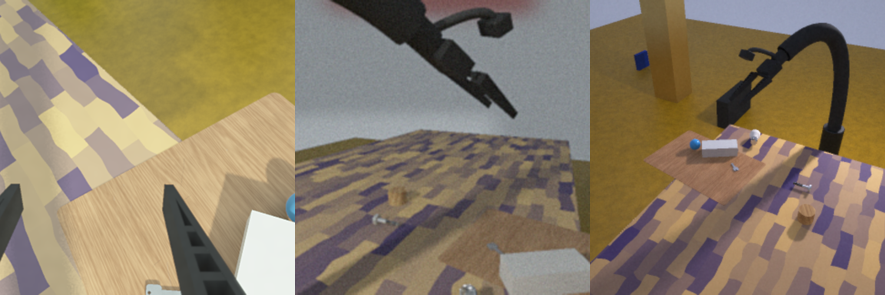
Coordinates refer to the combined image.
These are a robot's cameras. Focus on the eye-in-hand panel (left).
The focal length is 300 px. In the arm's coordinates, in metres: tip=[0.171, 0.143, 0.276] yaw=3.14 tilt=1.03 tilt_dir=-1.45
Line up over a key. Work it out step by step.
Key: at (159, 290)
Going straight down, the gripper lands at: (154, 288)
Gap right in the image ≈ 0.006 m
Gap up in the image ≈ -0.003 m
Image right, in the arm's axes = (cos(yaw), sin(yaw)) = (cos(3.14), sin(3.14)) = (-1.000, 0.002)
Image up, in the arm's axes = (-sin(yaw), cos(yaw)) = (-0.002, -1.000)
Move = gap right × image right + gap up × image up = 0.006 × (-1.000, 0.002) + (-0.003) × (-0.002, -1.000) = (-0.006, 0.003) m
Goal = tip + move = (0.171, 0.143) + (-0.006, 0.003) = (0.165, 0.146) m
Length of the move = √((-0.006)² + 0.003²) = 0.007 m
Lined up before the move (within 0.02 m)? 0.007 < 0.02, so yes
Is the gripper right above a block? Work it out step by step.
Block: at (271, 256)
Going straight down, the gripper lands at: (154, 288)
Gap right in the image ≈ 0.127 m
Gap up in the image ≈ 0.023 m
Image right, in the arm's axes = (cos(yaw), sin(yaw)) = (cos(3.14), sin(3.14)) = (-1.000, 0.002)
Image up, in the arm's axes = (-sin(yaw), cos(yaw)) = (-0.002, -1.000)
Move = gap right × image right + gap up × image up = 0.127 × (-1.000, 0.002) + 0.023 × (-0.002, -1.000) = (-0.127, -0.023) m
Goal = tip + move = (0.171, 0.143) + (-0.127, -0.023) = (0.044, 0.120) m
Length of the move = √((-0.127)² + (-0.023)²) = 0.129 m
Lined up (within 0.02 m)? 0.129 ≥ 0.02, so no
